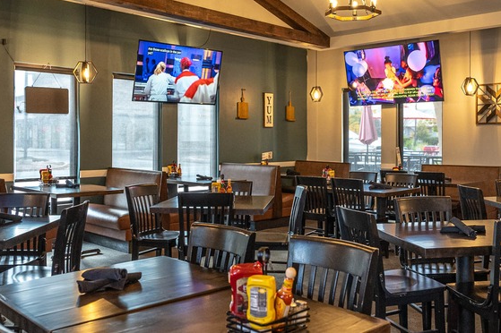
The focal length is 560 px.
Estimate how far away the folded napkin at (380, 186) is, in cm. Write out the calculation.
Edge pixels: (369, 186), (391, 187)
True span ≈ 26.9 cm
Apparent span = sqrt((391 - 369)^2 + (187 - 186)^2) = 22 px
Distance from the camera = focal length * true span / apparent span = 560 * 26.9 / 22 = 684.7 cm
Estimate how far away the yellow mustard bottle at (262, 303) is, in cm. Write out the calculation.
Edge pixels: (261, 274), (261, 327)
True span ≈ 15.8 cm
Apparent span = 327 - 274 = 53 px
Distance from the camera = focal length * true span / apparent span = 560 * 15.8 / 53 = 166.9 cm
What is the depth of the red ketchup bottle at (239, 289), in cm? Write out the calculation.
Edge pixels: (258, 260), (234, 315)
True span ≈ 19.0 cm
Apparent span = sqrt((258 - 234)^2 + (315 - 260)^2) = 60 px
Distance from the camera = focal length * true span / apparent span = 560 * 19.0 / 60 = 177.3 cm
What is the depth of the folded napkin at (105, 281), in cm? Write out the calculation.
Edge pixels: (76, 282), (141, 275)
True span ≈ 26.9 cm
Apparent span = sqrt((141 - 76)^2 + (282 - 275)^2) = 65 px
Distance from the camera = focal length * true span / apparent span = 560 * 26.9 / 65 = 231.8 cm
